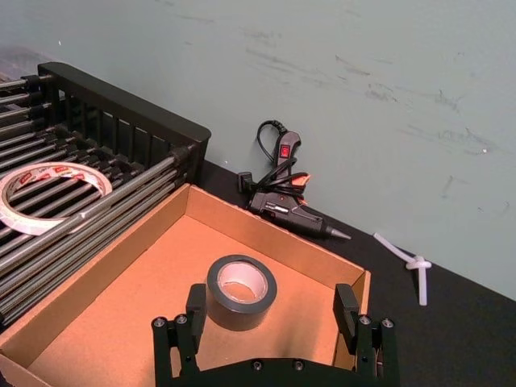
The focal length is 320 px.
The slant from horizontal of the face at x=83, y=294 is 89 degrees.
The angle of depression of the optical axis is 35 degrees.
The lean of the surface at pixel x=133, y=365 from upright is 90 degrees.
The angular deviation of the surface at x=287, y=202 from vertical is 41 degrees.
